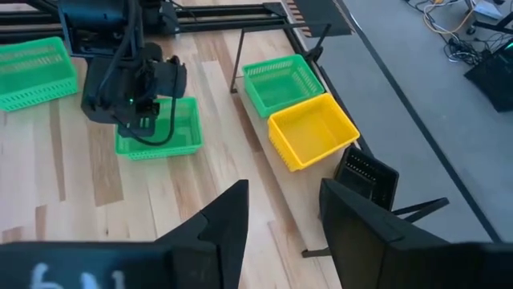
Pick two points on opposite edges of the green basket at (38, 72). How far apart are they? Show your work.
Physical span ~ 12.2 cm
Edges: (29, 42), (40, 102)
Span in the image = sqrt((40 - 29)**2 + (102 - 42)**2) = 61 px
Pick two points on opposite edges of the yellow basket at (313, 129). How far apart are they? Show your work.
Physical span ~ 16.0 cm
Edges: (276, 147), (343, 112)
Span in the image = sqrt((343 - 276)**2 + (147 - 112)**2) = 76 px
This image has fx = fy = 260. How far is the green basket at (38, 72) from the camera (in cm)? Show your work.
Depth = focal length * physical span / span in the image = 260 * 12.2 / 61 = 52.0 cm
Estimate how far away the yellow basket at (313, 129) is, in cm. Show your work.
Depth = focal length * physical span / span in the image = 260 * 16.0 / 76 = 54.7 cm
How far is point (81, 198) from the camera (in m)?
0.454
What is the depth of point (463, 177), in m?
1.855
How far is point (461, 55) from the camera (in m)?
2.550
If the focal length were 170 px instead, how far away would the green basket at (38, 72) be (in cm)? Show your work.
Depth = focal length * physical span / span in the image = 170 * 12.2 / 61 = 34.0 cm
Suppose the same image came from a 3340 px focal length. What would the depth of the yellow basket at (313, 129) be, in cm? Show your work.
Depth = focal length * physical span / span in the image = 3340 * 16.0 / 76 = 703.2 cm
